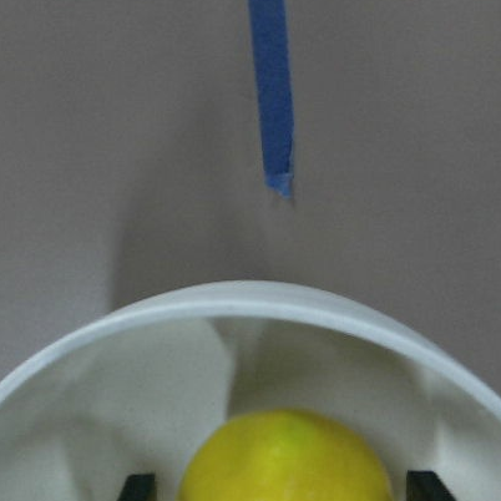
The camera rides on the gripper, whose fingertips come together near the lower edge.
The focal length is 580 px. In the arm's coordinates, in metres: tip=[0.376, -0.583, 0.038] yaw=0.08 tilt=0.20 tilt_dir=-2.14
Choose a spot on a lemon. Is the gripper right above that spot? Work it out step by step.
Lemon: at (286, 499)
Where the gripper would land: (279, 499)
Gap right in the picture: about 0.003 m
Gap up in the picture: about 0.007 m
Picture right, in the arm's axes = (cos(yaw), sin(yaw)) = (cos(0.08), sin(0.08)) = (0.997, 0.080)
Picture up, in the arm's axes = (-sin(yaw), cos(yaw)) = (-0.080, 0.997)
Move = gap right * picture right + gap up * picture up = 0.003 * (0.997, 0.080) + 0.007 * (-0.080, 0.997) = (0.002, 0.007) m
New position = tip + move = (0.376, -0.583) + (0.002, 0.007) = (0.378, -0.576) m
Length of the move = sqrt(0.002^2 + 0.007^2) = 0.007 m
Lined up (within 0.02 m)? 0.007 < 0.02, so yes
